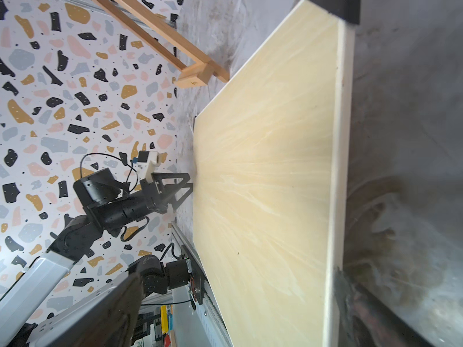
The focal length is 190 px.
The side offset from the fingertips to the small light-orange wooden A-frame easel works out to 72 mm to the left.
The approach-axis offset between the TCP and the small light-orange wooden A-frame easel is 278 mm.
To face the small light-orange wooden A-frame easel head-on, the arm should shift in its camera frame up.
